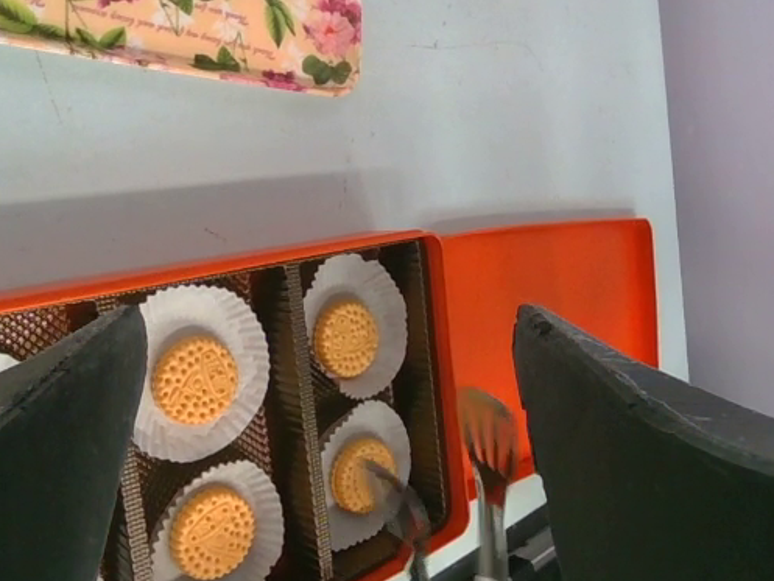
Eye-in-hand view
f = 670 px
**If the centre marker had to be moved to sit on the tan cookie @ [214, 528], should the marker go left or right?
(1) left (2) right**
(1)

**Would taping a card over the left half of the image leave the tan cookie mostly uncovered?
(1) no (2) yes**
(1)

**Is nudging the white paper liner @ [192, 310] to the right in the camera frame the way to close the gap between it and the gripper?
(1) no (2) yes**
(2)

**If this photo were printed as a transparency, would the white paper liner appear on the right or left when viewed face-up?
(1) left (2) right**
(1)

